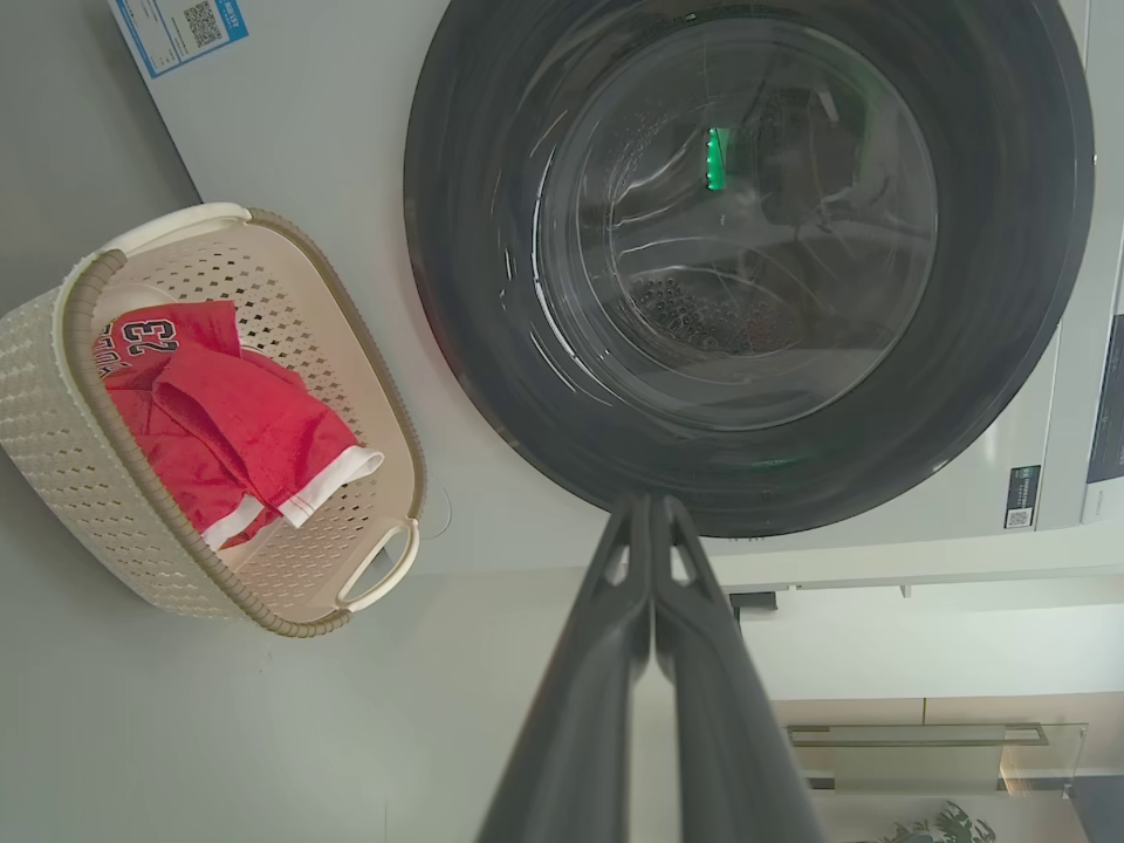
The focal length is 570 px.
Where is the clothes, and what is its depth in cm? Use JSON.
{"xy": [231, 423], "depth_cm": 37.0}
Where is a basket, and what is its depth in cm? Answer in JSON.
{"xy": [43, 411], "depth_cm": 29.7}
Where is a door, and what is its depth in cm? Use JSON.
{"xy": [745, 258], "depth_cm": 48.9}
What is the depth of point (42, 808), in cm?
33.4
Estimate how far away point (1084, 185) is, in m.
0.353
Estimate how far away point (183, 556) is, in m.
0.335
